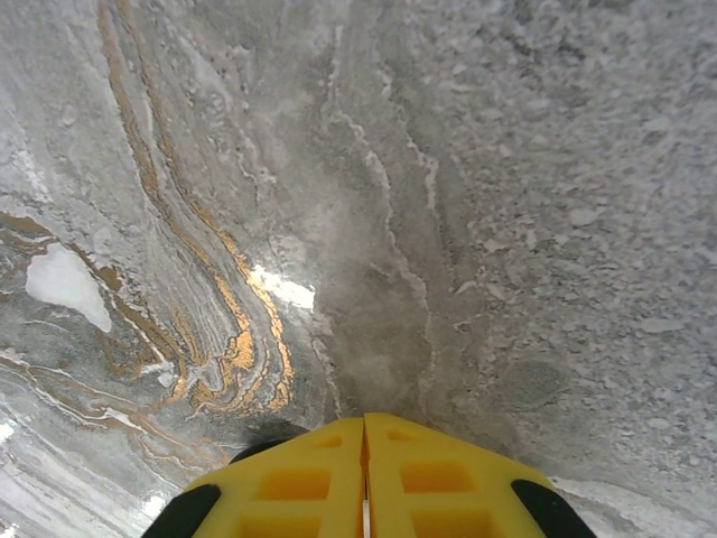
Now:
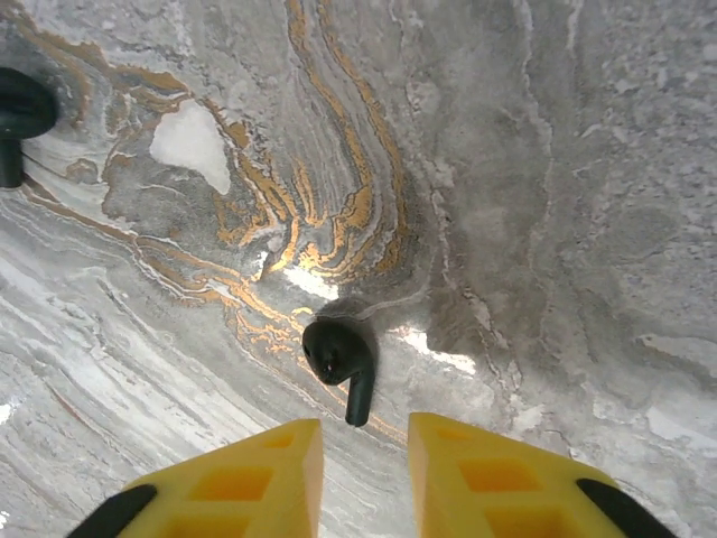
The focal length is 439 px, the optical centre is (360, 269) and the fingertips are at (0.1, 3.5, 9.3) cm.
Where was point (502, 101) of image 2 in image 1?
[369, 256]
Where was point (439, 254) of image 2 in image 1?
[330, 396]
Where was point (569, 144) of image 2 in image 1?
[445, 298]
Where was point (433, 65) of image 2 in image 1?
[292, 220]
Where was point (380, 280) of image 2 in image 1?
[275, 417]
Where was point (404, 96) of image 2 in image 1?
[269, 248]
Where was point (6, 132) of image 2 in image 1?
out of view
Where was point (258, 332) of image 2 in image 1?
[164, 457]
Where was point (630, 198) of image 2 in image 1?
[515, 352]
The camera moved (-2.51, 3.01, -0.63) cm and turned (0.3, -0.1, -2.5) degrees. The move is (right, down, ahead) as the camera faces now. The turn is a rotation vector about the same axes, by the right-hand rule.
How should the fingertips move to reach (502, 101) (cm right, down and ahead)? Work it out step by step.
Match in image 1: (369, 256)
Lens distortion: small
Corrected for the turn = (369, 256) rotated by (-0.3, 0.1, 2.5) degrees = (370, 259)
Disparity in y = 259 − 101 = 158 px
Pixels from centre = 259 − 269 = -10 px
Depth = (focal length × move down − pixels from centre × move ahead) ÷ disparity = (439 × 3.01 − (-10) × (-0.63)) ÷ 158 = (1321.39 − 6.3) ÷ 158 = 1315.09 ÷ 158 = 8.3 cm
Right of the camera = (x − centre x) × depth ÷ focal length = (502 − 360) × 8.3 ÷ 439 = 2.7 cm
Down from the camera = (y − centre y) × depth ÷ focal length = (101 − 269) × 8.3 ÷ 439 = -3.2 cm
From the fingertips = (right, down, depth) − fingertips = (2.7, -3.2, 8.3) − (0.1, 3.5, 9.3) = (2.6, -6.7, -1.0) cm
Between the fingers? no
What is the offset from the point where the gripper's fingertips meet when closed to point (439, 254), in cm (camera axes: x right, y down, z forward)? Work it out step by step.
Match in image 1: (330, 396)
Lens distortion: small
Corrected for the turn = (330, 396) rotated by (-0.3, 0.1, 2.5) degrees = (325, 397)
Disparity in y = 397 − 254 = 143 px
Pixels from centre = 397 − 269 = 128 px
Depth = (focal length × move down − pixels from centre × move ahead) ÷ disparity = (439 × 3.01 − 128 × (-0.63)) ÷ 143 = (1321.39 − (-80.64)) ÷ 143 = 1402.03 ÷ 143 = 9.8 cm
Right of the camera = (x − centre x) × depth ÷ focal length = (439 − 360) × 9.8 ÷ 439 = 1.8 cm
Down from the camera = (y − centre y) × depth ÷ focal length = (254 − 269) × 9.8 ÷ 439 = -0.3 cm
From the fingertips = (right, down, depth) − fingertips = (1.8, -0.3, 9.8) − (0.1, 3.5, 9.3) = (1.7, -3.8, 0.5) cm
Between the fingers? no
